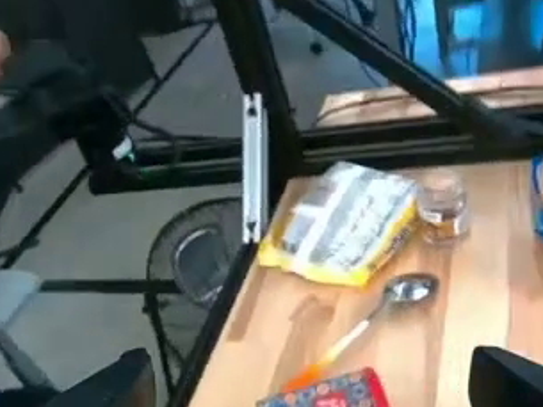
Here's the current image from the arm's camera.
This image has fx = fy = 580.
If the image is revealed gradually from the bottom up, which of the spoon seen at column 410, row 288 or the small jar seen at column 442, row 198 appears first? the spoon
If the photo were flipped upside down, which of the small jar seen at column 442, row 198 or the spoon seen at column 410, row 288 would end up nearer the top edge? the spoon
